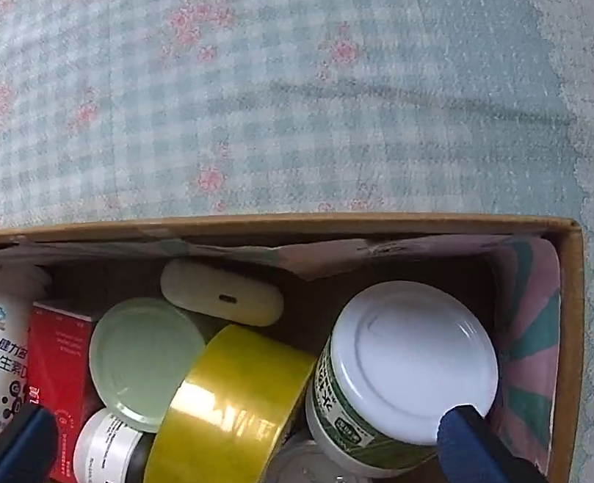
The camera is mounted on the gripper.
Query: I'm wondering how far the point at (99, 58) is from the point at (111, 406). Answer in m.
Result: 0.215 m.
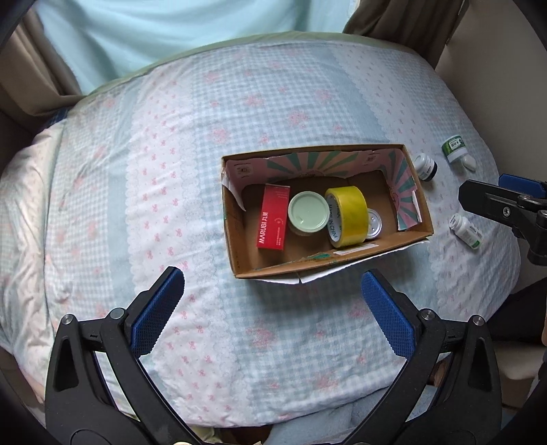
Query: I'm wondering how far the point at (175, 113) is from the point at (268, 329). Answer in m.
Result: 0.505 m.
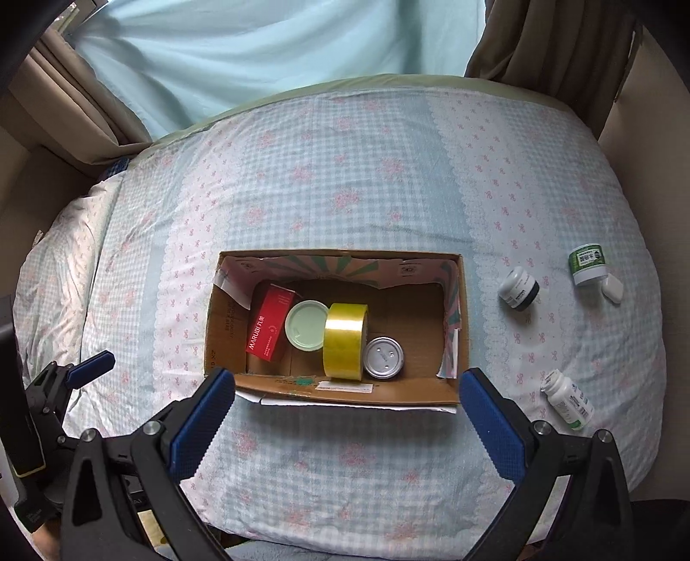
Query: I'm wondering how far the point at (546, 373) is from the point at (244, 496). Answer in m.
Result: 0.528 m.
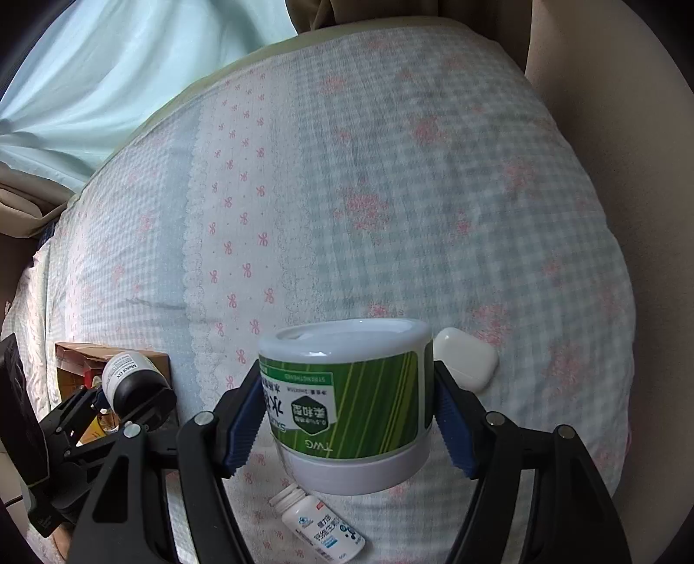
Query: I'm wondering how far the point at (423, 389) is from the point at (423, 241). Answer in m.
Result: 0.173 m.
